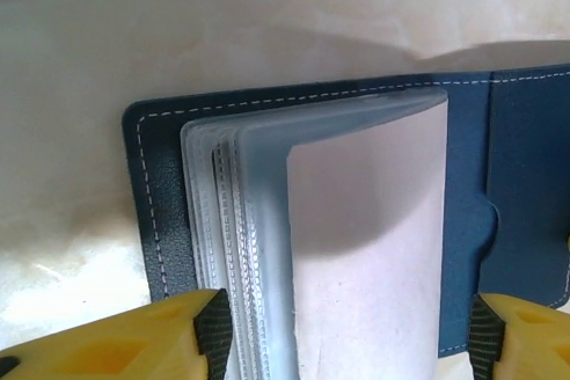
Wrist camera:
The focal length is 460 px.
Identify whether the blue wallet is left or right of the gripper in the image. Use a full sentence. For alignment with the blue wallet, the direction of travel is right.
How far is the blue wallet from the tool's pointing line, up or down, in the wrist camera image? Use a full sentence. In the gripper frame, the vertical correction needed to align with the blue wallet is 1.2 cm up.
